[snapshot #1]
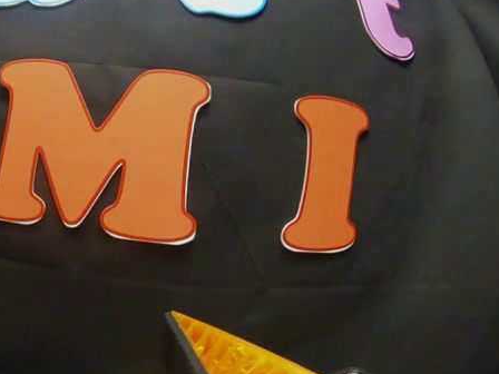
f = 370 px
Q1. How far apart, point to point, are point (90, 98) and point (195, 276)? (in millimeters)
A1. 369

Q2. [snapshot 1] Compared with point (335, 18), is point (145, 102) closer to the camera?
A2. yes

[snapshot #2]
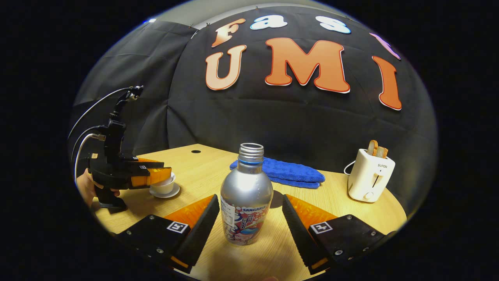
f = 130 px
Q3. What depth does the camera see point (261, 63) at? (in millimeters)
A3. 462

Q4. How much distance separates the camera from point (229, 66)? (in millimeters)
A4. 539

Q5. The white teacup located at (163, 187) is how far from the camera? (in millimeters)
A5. 242

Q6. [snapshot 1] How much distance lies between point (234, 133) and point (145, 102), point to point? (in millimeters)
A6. 157

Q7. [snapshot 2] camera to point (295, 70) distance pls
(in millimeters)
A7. 406

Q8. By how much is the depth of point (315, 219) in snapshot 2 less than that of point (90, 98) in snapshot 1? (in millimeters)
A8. 440

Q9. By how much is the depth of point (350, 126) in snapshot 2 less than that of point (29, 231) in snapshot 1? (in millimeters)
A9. 93

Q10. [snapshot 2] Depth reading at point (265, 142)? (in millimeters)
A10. 576

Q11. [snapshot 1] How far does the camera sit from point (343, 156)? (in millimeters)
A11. 643

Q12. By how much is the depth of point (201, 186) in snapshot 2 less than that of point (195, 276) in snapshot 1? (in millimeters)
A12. 224

